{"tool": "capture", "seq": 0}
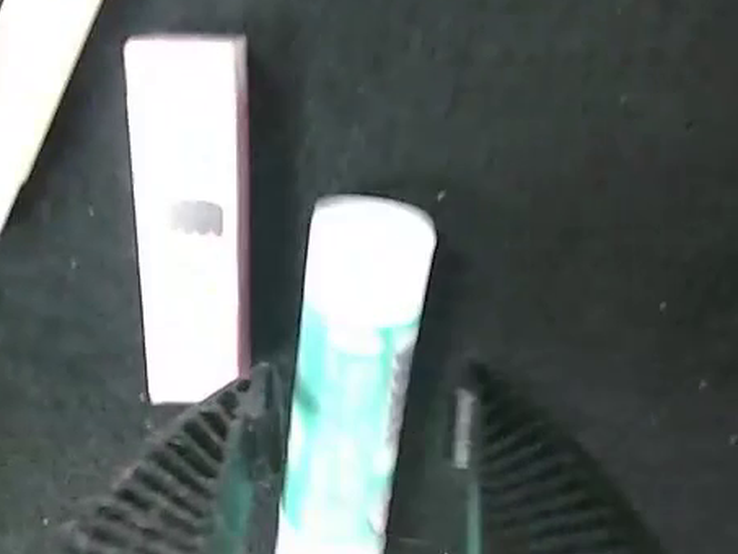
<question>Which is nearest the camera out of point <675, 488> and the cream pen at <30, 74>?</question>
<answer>the cream pen at <30, 74></answer>
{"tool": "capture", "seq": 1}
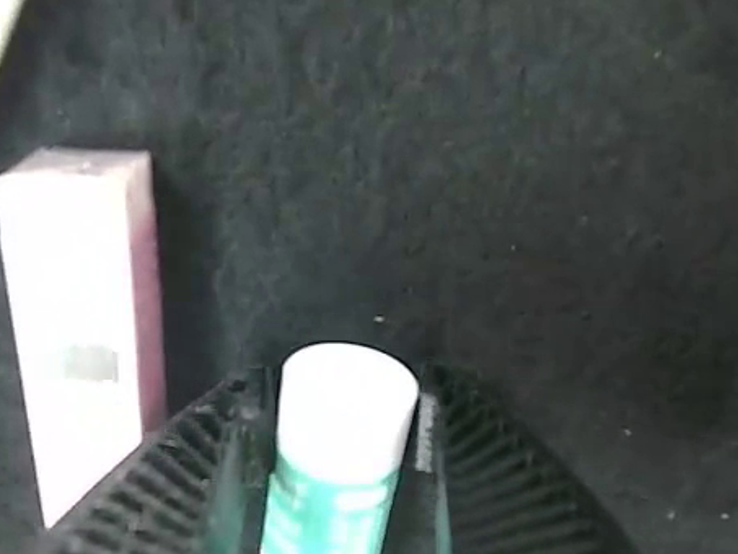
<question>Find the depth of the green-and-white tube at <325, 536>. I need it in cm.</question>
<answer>Its depth is about 12.1 cm.</answer>
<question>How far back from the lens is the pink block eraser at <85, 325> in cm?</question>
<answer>It's about 10.0 cm away.</answer>
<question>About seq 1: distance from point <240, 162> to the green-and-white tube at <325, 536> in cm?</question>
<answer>6.2 cm or so.</answer>
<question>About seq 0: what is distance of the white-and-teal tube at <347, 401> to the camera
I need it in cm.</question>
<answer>Depth: 12.7 cm.</answer>
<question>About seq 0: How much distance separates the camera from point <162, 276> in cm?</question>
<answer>Somewhere near 12.2 cm.</answer>
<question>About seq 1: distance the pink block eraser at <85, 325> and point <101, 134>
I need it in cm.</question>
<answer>It comes to 2.7 cm.</answer>
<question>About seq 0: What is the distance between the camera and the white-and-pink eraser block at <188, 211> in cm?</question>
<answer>Roughly 11.8 cm.</answer>
